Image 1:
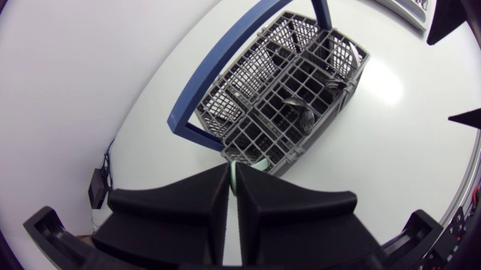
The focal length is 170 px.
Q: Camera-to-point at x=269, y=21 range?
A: 14.7 in.
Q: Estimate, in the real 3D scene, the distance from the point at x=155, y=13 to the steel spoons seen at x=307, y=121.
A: 21.0 in.
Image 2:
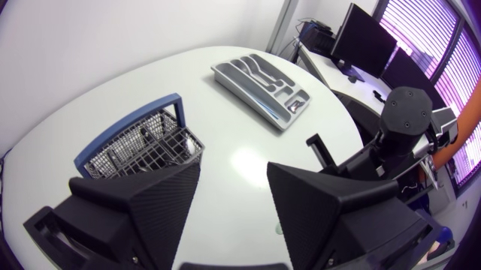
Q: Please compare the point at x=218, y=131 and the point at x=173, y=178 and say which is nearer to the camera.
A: The point at x=173, y=178.
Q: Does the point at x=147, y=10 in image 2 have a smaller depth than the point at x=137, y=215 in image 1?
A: No.
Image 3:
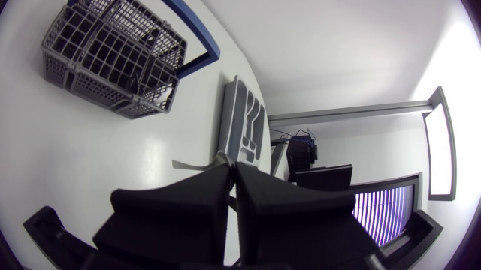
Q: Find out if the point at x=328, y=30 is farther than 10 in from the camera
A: Yes.
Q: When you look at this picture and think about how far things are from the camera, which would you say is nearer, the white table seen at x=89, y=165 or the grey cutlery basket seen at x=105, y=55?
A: The grey cutlery basket.
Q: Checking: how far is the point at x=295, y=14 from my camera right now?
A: 22.1 in.
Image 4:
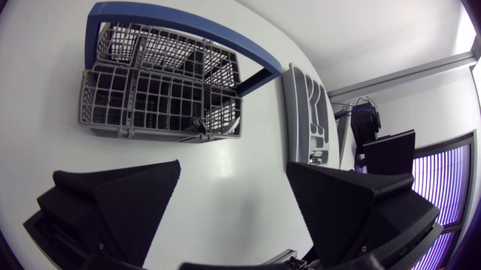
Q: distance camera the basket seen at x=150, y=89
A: 7.3 in.
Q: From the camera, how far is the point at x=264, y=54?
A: 6.5 in.
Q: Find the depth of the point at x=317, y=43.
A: 29.8 in.
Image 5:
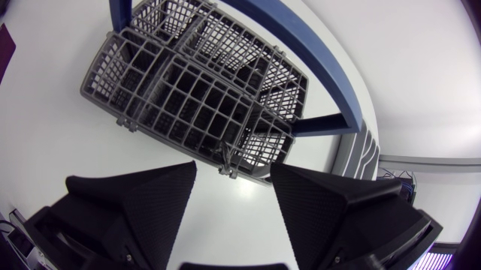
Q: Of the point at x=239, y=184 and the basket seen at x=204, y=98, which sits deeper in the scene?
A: The point at x=239, y=184.
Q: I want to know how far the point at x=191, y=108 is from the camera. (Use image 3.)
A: 18.1 in.
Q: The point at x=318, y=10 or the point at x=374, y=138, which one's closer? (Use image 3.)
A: The point at x=318, y=10.
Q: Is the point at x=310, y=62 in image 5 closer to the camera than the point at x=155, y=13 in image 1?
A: Yes.
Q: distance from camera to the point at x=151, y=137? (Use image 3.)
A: 13.2 in.
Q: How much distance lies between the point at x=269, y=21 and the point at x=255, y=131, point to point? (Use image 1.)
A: 12.8 in.
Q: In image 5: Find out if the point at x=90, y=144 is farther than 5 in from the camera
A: Yes.
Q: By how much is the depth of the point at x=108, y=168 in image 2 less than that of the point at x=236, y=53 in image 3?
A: 19.3 in.
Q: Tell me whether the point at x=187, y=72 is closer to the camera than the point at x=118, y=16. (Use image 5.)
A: No.
